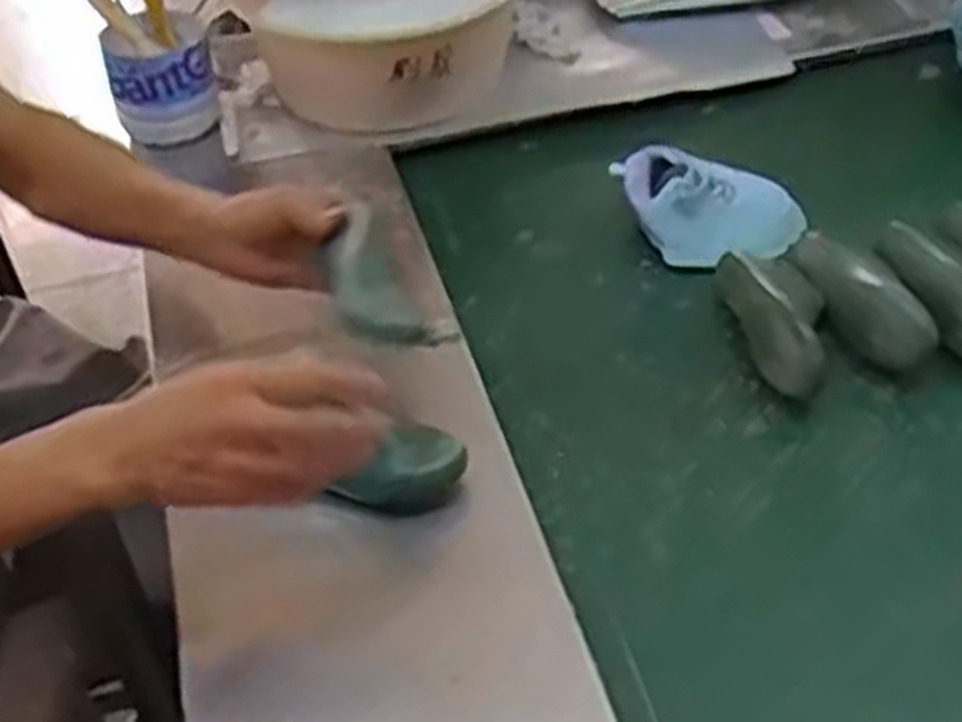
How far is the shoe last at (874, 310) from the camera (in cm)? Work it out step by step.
Endpoints: (802, 237), (920, 362)
True size ~ 14.0 cm
Size in pixels = sqrt((920 - 802)**2 + (362 - 237)**2) = 172 px
Focal length ~ 1210 px
Depth = focal length * true size / size in pixels = 1210 * 14.0 / 172 = 98.5 cm
